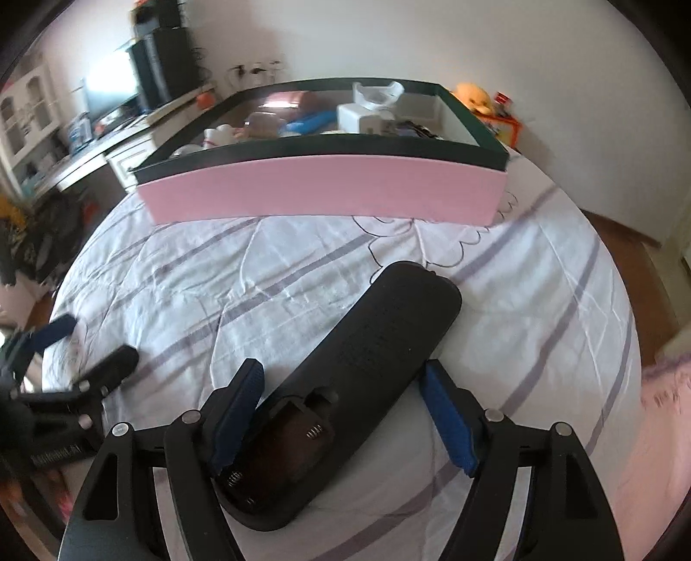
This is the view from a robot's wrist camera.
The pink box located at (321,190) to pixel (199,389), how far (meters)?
The Euclidean distance from the pink box located at (321,190) to pixel (199,389) measures 0.137 m.

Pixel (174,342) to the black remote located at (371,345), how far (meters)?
The Euclidean distance from pixel (174,342) to the black remote located at (371,345) measures 0.107 m.

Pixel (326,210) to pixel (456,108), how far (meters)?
The Euclidean distance from pixel (326,210) to pixel (456,108) measures 0.182 m.

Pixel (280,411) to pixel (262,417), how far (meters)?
The Euclidean distance from pixel (280,411) to pixel (262,417) measures 0.008 m.

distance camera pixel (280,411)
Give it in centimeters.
Pixel (280,411) appears at a camera distance of 9.6 cm.

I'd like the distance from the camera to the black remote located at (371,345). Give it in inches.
From where the picture was taken, the black remote located at (371,345) is about 4.4 in away.

